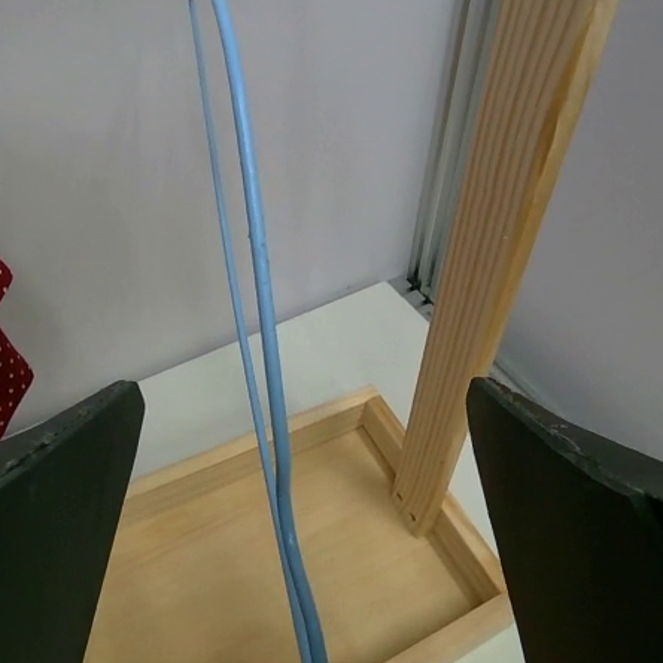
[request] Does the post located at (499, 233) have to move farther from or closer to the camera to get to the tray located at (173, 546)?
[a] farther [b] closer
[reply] a
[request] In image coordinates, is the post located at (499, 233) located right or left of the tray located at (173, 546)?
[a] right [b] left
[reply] a
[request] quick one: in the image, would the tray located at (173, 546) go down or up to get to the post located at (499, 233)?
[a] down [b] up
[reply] b
